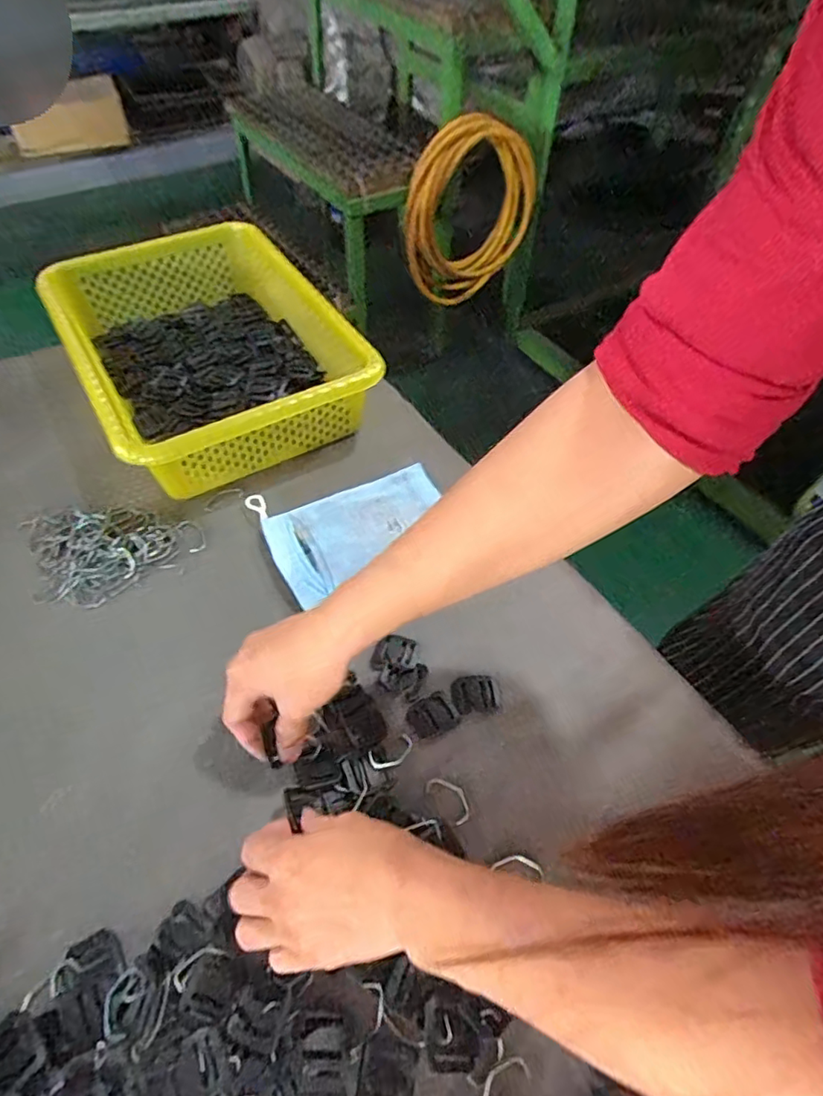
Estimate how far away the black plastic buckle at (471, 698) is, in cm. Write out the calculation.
Opposite edges: (450, 696), (496, 696)
Physical size ≈ 3.6 cm
Apparent size = 496 - 450 = 46 px
Focal length ≈ 580 px
Depth = focal length * physical size / apparent size = 580 * 3.6 / 46 = 45.4 cm
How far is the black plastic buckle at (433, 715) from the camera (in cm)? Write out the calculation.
Opposite edges: (410, 733), (452, 709)
Physical size ≈ 3.8 cm
Apparent size = sqrt((452 - 410)^2 + (733 - 709)^2) = 48 px
Depth = focal length * physical size / apparent size = 580 * 3.8 / 48 = 45.9 cm
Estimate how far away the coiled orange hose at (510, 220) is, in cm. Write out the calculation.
Opposite edges: (495, 117), (433, 303)
Physical size ≈ 47.6 cm
Apparent size = sqrt((495 - 433)^2 + (303 - 117)^2) = 196 px
Depth = focal length * physical size / apparent size = 580 * 47.6 / 196 = 140.9 cm
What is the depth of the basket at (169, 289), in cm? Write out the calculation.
Opposite edges: (111, 451), (371, 345)
Physical size ≈ 30.8 cm
Apparent size = sqrt((371 - 111)^2 + (451 - 345)^2) = 281 px
Depth = focal length * physical size / apparent size = 580 * 30.8 / 281 = 63.6 cm
